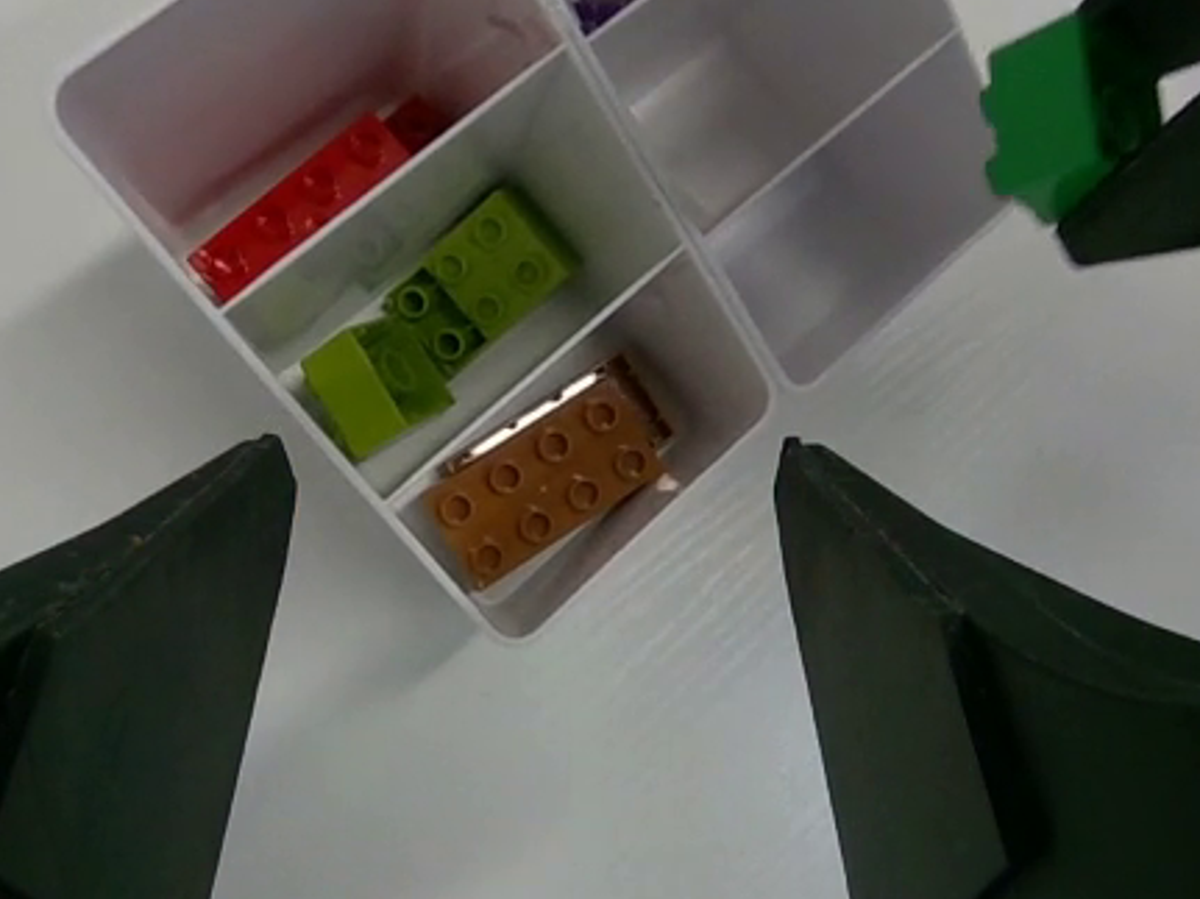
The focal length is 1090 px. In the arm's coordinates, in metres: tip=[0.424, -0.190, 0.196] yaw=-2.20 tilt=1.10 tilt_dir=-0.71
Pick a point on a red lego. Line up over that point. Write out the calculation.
Red lego: at (313, 199)
Where the gripper would land: (463, 525)
Error right in the image ≈ -0.043 m
Error up in the image ≈ 0.084 m
Image right, in the arm's axes = (cos(yaw), sin(yaw)) = (cos(-2.20), sin(-2.20)) = (-0.589, -0.808)
Image up, in the arm's axes = (-sin(yaw), cos(yaw)) = (0.808, -0.589)
Move = error right * image right + error up * image up = -0.043 * (-0.589, -0.808) + 0.084 * (0.808, -0.589) = (0.093, -0.015) m
New position = tip + move = (0.424, -0.190) + (0.093, -0.015) = (0.517, -0.205) m
Length of the move = sqrt(0.093^2 + (-0.015)^2) = 0.094 m
Lined up before the move (within 0.02 m)? 0.094 >= 0.02, so no
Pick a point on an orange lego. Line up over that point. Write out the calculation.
Orange lego: at (547, 468)
Where the gripper would land: (463, 525)
Error right in the image ≈ 0.023 m
Error up in the image ≈ 0.016 m
Image right, in the arm's axes = (cos(yaw), sin(yaw)) = (cos(-2.20), sin(-2.20)) = (-0.589, -0.808)
Image up, in the arm's axes = (-sin(yaw), cos(yaw)) = (0.808, -0.589)
Move = error right * image right + error up * image up = 0.023 * (-0.589, -0.808) + 0.016 * (0.808, -0.589) = (-0.001, -0.028) m
New position = tip + move = (0.424, -0.190) + (-0.001, -0.028) = (0.423, -0.218) m
Length of the move = sqrt((-0.001)^2 + (-0.028)^2) = 0.028 m
Lined up before the move (within 0.02 m)? 0.028 >= 0.02, so no
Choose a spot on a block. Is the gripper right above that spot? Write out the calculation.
Block: at (502, 257)
Where the gripper would land: (463, 525)
Error right in the image ≈ 0.010 m
Error up in the image ≈ 0.075 m
Image right, in the arm's axes = (cos(yaw), sin(yaw)) = (cos(-2.20), sin(-2.20)) = (-0.589, -0.808)
Image up, in the arm's axes = (-sin(yaw), cos(yaw)) = (0.808, -0.589)
Move = error right * image right + error up * image up = 0.010 * (-0.589, -0.808) + 0.075 * (0.808, -0.589) = (0.055, -0.052) m
New position = tip + move = (0.424, -0.190) + (0.055, -0.052) = (0.479, -0.242) m
Length of the move = sqrt(0.055^2 + (-0.052)^2) = 0.076 m
Lined up (within 0.02 m)? 0.076 >= 0.02, so no
